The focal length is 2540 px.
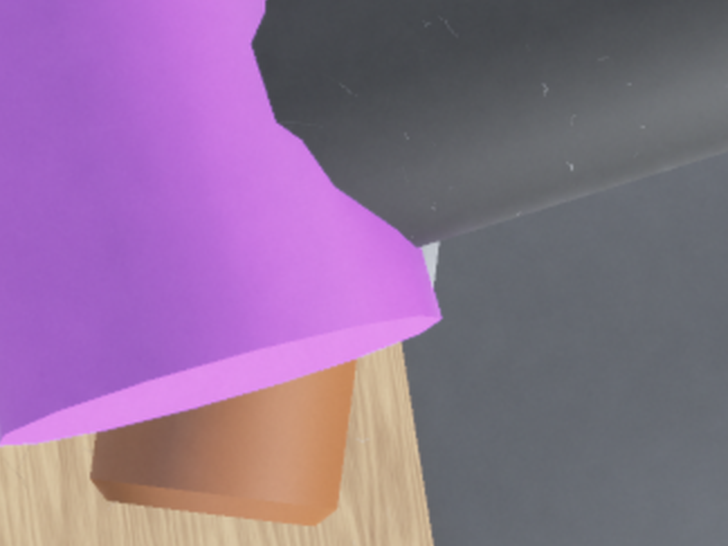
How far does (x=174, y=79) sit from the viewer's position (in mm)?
472

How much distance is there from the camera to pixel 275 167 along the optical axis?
47.6cm

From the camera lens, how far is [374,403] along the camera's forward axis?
0.97 meters

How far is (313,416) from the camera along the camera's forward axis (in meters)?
0.76

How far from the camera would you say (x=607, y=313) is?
0.97 meters
